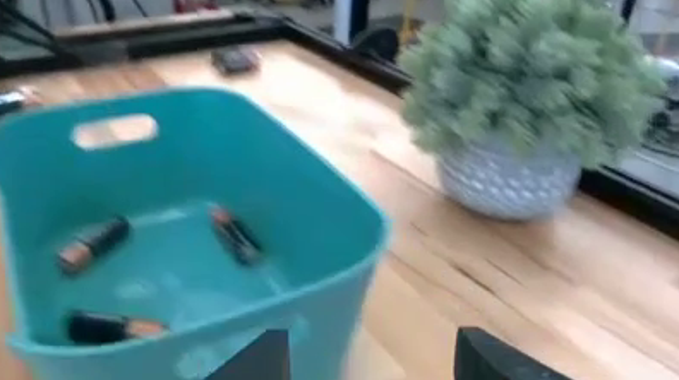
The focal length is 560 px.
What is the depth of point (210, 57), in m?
0.65
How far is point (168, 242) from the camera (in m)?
0.34
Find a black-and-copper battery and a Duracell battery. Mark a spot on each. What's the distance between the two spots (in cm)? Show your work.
Black-and-copper battery: pixel (232, 231), depth ≈ 33.1 cm
Duracell battery: pixel (95, 240), depth ≈ 31.9 cm
Offset in the image plane ≈ 7.7 cm
Depth offset = 33.1 - 31.9 = 1.2 cm
Total distance = sqrt(offset in the image plane^2 + depth offset^2) = sqrt(7.7^2 + 1.2^2) = 7.8 cm
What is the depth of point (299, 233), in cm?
29.5
